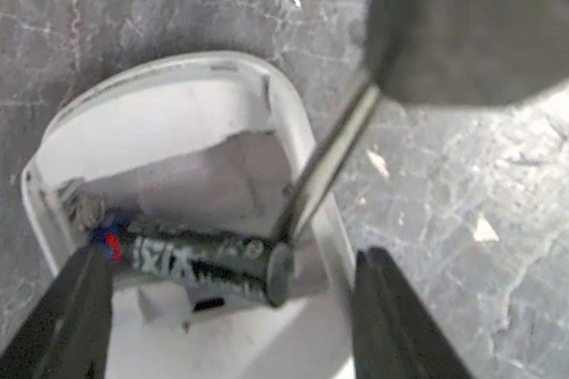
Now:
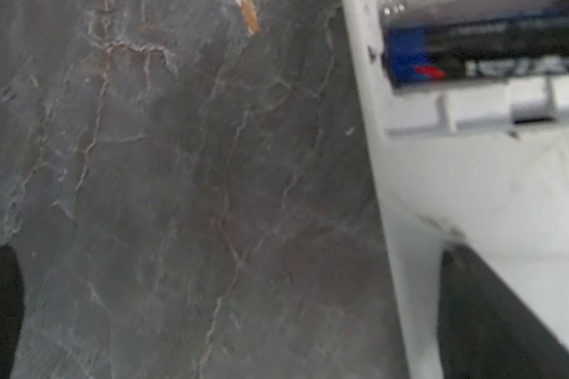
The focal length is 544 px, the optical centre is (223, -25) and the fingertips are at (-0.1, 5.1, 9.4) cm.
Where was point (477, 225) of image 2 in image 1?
out of view
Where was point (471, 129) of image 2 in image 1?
[158, 319]
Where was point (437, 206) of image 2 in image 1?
out of view
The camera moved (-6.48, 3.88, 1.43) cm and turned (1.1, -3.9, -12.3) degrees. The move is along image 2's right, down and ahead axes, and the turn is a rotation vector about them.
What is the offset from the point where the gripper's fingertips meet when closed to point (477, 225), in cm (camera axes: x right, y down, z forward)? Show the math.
Match in image 1: out of view, so can't triangulate
Depth ≈ 9.1 cm
Right of the camera ≈ 4.2 cm
Down from the camera ≈ 3.9 cm
From the fingertips = (right, down, depth) − fingertips = (4.2, 3.9, 9.1) − (-0.1, 5.1, 9.4) = (4.3, -1.2, -0.3) cm
Would closing now pinch that exact spot? maybe
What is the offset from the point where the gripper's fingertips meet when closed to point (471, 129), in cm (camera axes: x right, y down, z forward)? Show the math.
Match in image 1: (158, 319)
Lens distortion: small
With the camera's turn undone = (158, 319) rotated by (-1.1, 3.9, 12.3) degrees = (122, 312)
Shift in x = 122 − 471 = -349 px
Pixels from centre = 122 − 223 = -101 px
Depth = (focal length × move right − pixels from centre × move ahead) / shift = (544 × (-6.48) − (-101) × 1.43) / (-349) = (-3525.12 − (-144.43)) / (-349) = -3380.69 / (-349) = 9.7 cm
Right of the camera ≈ 4.4 cm
Down from the camera ≈ 2.6 cm
From the fingertips = (right, down, depth) − fingertips = (4.4, 2.6, 9.7) − (-0.1, 5.1, 9.4) = (4.5, -2.5, 0.3) cm
Would closing now pinch that exact spot? no
